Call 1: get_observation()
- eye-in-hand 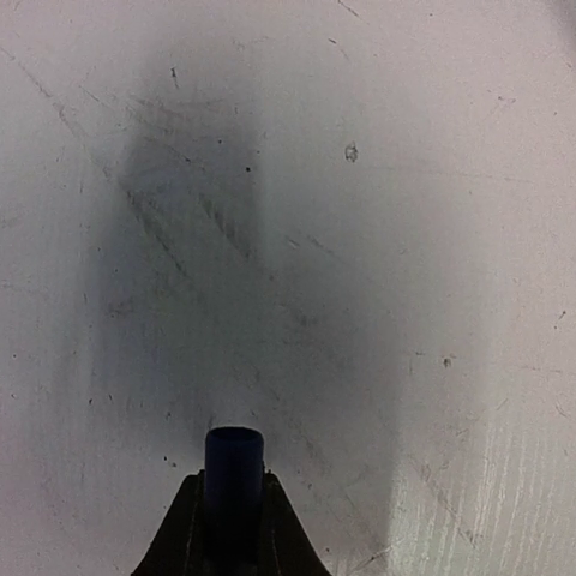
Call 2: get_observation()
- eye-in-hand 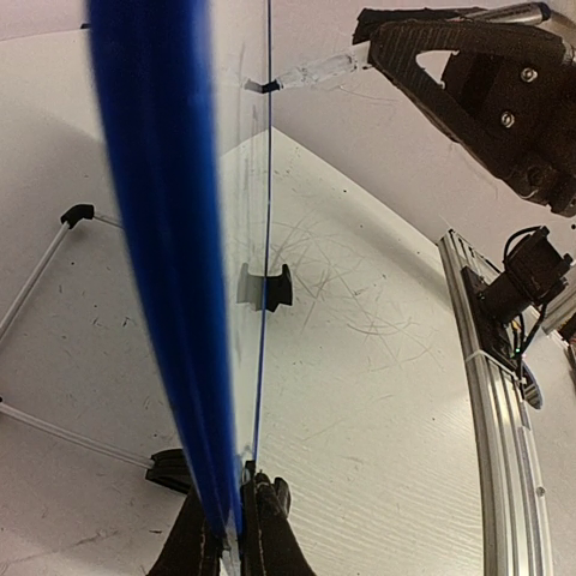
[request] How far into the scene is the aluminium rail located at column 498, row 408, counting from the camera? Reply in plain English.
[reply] It's about 14.9 in away.
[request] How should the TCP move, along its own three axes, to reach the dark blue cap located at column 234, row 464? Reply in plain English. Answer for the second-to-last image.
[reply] Move 0.0 in to the left, 1.0 in up and 0.5 in back.
